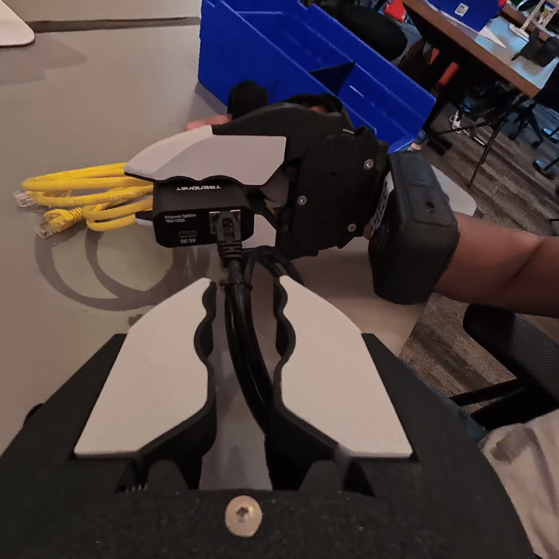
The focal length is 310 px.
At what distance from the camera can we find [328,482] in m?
0.06

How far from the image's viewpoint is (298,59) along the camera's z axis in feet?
1.82

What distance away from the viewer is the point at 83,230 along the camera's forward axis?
0.26 meters

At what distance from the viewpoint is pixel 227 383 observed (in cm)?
23.3

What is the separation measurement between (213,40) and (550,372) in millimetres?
587

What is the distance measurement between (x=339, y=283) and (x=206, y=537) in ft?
1.04

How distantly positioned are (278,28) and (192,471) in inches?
25.09

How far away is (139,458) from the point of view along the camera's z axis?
0.06m

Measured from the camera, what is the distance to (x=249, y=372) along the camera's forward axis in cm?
12.5

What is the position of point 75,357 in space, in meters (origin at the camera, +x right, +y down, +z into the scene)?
(-0.145, 0.056, 0.198)

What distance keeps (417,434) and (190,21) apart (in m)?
0.72

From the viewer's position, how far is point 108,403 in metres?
0.07

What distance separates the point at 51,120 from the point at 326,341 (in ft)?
1.24

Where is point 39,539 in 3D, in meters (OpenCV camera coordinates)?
(-0.039, 0.042, 0.042)

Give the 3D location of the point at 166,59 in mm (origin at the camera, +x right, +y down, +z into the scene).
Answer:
(-169, -318, 462)

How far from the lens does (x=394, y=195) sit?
16.0 cm

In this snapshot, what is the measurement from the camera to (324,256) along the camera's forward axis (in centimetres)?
36.3

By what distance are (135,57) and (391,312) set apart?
0.48m
